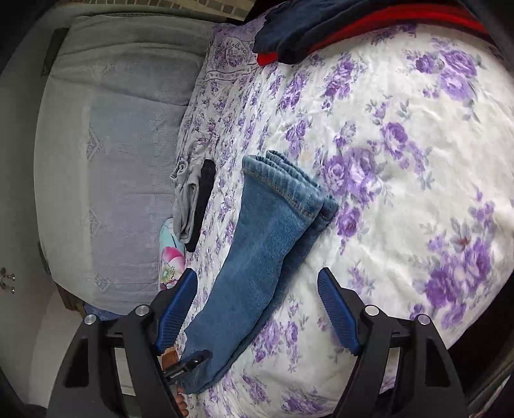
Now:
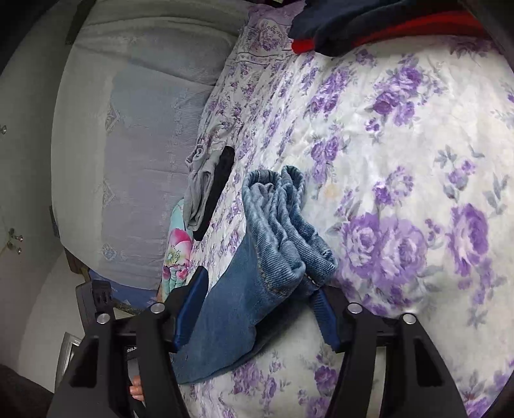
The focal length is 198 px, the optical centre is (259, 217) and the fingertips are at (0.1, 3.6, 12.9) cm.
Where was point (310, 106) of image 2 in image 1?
[280, 105]
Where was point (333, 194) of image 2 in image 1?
[308, 156]
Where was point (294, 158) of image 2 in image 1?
[273, 145]
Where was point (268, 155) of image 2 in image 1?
[249, 153]
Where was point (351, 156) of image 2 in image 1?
[315, 128]
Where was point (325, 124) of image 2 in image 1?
[293, 114]
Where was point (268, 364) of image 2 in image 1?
[286, 311]
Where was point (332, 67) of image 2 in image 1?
[293, 72]
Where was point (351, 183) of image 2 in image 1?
[318, 144]
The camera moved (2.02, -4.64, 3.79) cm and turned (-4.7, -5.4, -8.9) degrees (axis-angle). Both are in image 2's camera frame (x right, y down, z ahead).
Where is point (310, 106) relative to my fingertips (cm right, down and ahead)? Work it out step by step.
In image 1: (280, 105)
Lens distortion: too large to triangulate
Estimated depth: about 18.5 cm
Right of the camera: about 5.5 cm
Down from the camera: about -12.1 cm
From the fingertips = (right, down, depth) - fingertips = (5.5, -12.1, 18.5) - (0.1, 3.6, 12.9) = (5.4, -15.7, 5.6) cm
Between the fingers? no
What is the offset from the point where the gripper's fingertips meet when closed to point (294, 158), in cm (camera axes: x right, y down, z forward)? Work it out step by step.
In image 1: (273, 145)
Lens distortion: too large to triangulate
Estimated depth: about 19.1 cm
Right of the camera: about 3.6 cm
Down from the camera: about -6.0 cm
From the fingertips = (right, down, depth) - fingertips = (3.6, -6.0, 19.1) - (0.1, 3.6, 12.9) = (3.5, -9.6, 6.2) cm
Between the fingers? no
